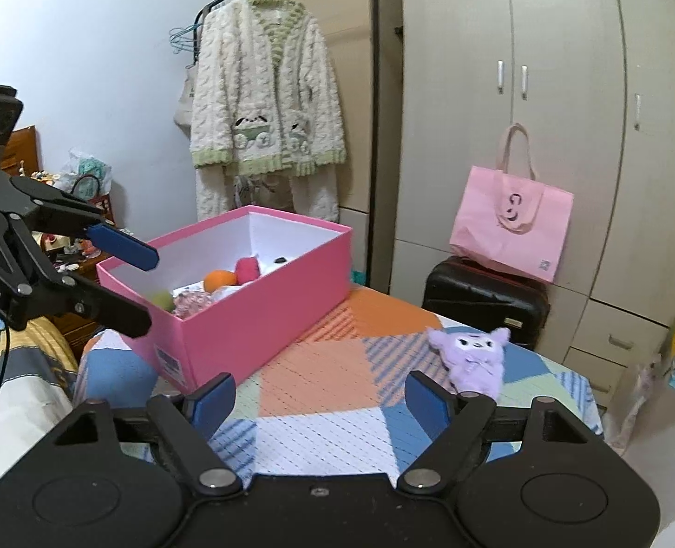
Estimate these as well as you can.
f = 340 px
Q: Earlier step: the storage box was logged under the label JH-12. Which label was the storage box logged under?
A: The storage box was logged under the label JH-12.
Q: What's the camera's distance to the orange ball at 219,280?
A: around 460 mm
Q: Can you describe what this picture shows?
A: A robot gripper faces a colourful patchwork-covered surface holding an open pink box of small items and a purple plush toy, with a fluffy cardigan, a pink bag and pale wardrobes behind.
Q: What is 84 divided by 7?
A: 84 divided by 7 is 12.
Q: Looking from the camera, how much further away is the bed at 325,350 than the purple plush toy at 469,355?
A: around 56 mm
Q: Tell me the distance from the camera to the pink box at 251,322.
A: around 343 mm
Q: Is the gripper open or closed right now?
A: The gripper is open.
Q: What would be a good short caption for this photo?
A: Pink box and purple plush in a bedroom
